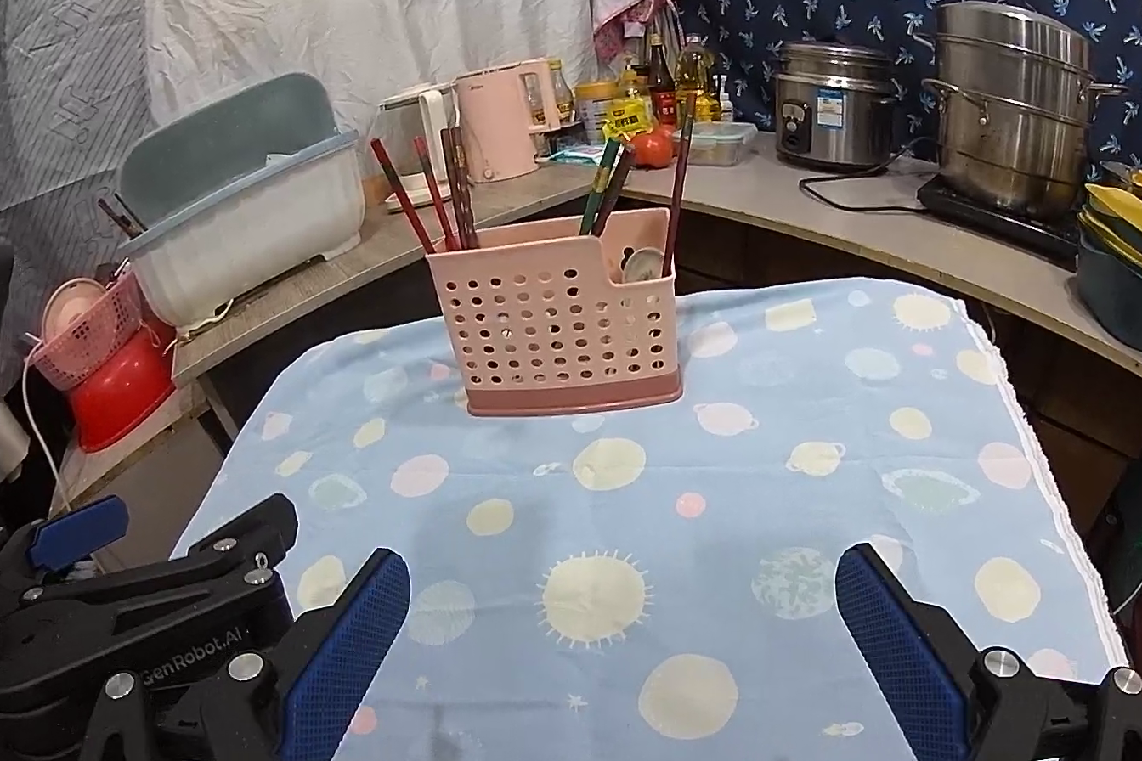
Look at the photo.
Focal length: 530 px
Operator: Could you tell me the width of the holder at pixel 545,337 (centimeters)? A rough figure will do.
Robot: roughly 18 centimeters
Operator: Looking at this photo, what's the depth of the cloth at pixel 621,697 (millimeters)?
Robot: roughly 248 millimeters
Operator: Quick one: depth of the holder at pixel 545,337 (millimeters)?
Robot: roughly 398 millimeters
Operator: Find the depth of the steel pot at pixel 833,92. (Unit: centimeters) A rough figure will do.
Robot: roughly 78 centimeters
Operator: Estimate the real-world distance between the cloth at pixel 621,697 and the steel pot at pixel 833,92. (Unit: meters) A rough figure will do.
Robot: roughly 0.98 meters
